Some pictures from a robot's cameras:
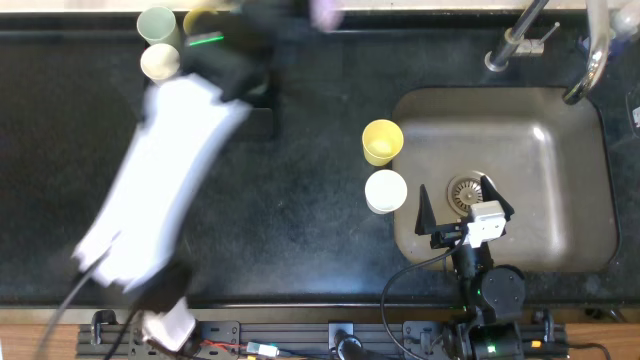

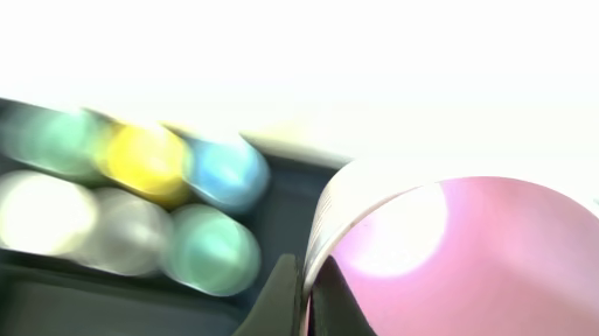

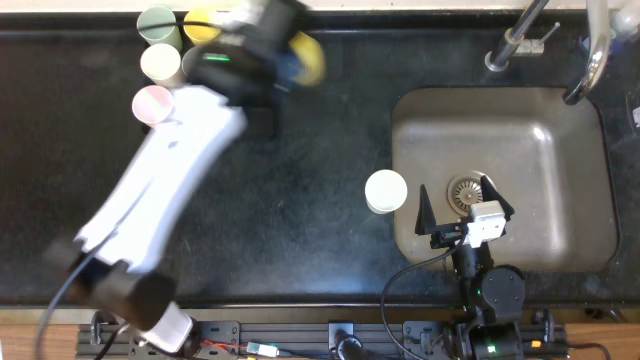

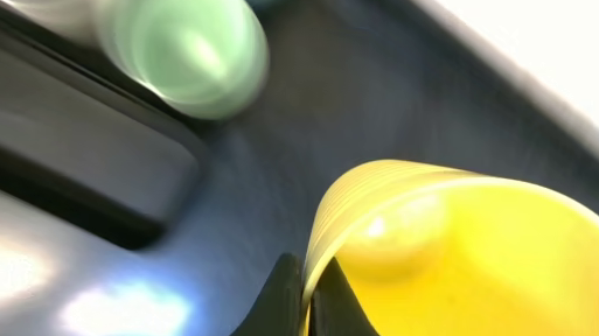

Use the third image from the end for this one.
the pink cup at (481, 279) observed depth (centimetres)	13
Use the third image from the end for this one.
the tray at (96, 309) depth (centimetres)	39
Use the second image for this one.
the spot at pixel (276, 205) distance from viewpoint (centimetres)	47
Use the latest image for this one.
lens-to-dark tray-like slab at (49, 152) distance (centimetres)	23
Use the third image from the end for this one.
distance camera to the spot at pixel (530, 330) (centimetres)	11
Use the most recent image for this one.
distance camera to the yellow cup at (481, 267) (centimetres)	13
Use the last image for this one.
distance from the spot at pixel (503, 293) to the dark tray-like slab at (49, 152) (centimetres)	25
